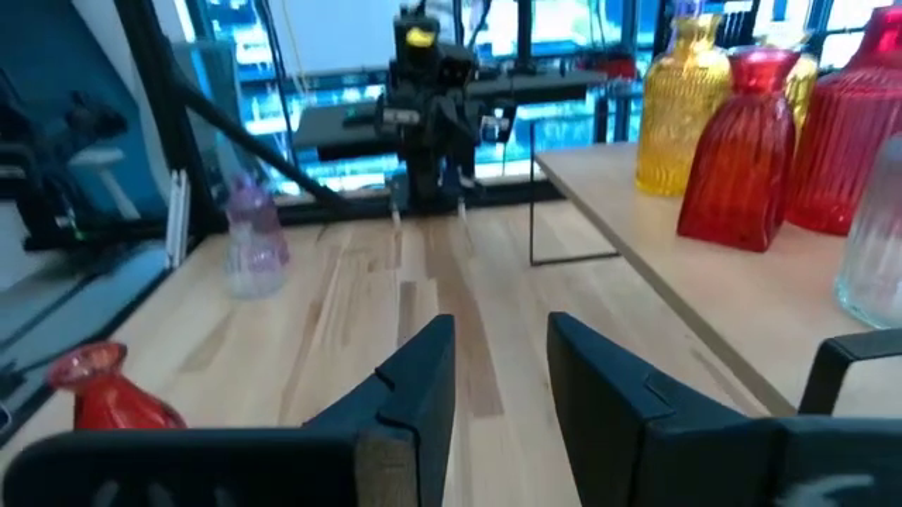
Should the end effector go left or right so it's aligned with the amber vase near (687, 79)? right
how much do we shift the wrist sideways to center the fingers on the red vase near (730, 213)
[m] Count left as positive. -0.149
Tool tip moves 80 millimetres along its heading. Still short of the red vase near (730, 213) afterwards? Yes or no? yes
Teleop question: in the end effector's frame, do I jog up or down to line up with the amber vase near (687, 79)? up
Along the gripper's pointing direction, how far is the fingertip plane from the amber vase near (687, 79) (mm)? 260
